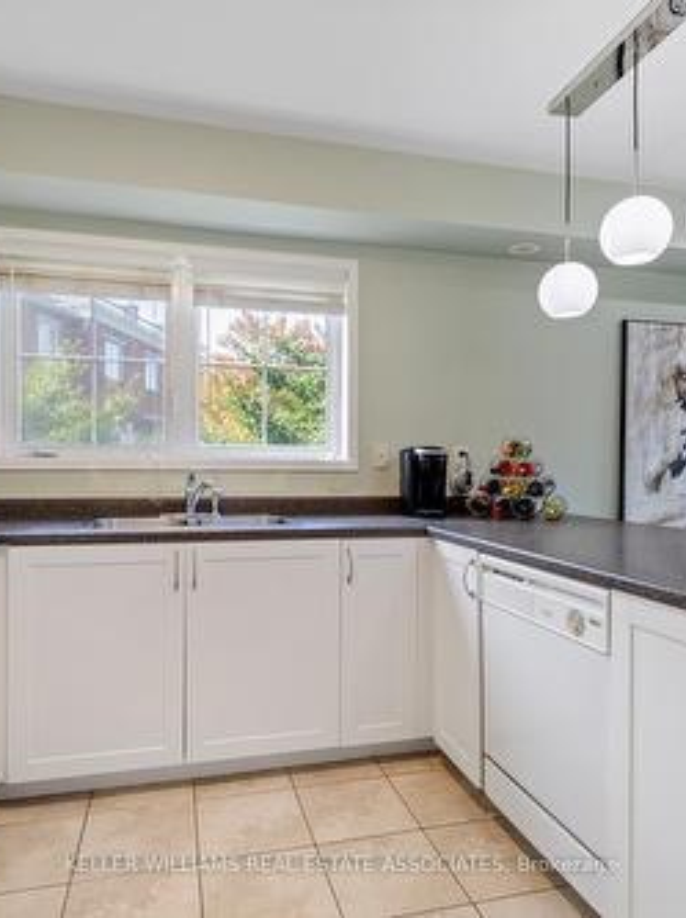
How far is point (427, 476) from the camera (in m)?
2.75
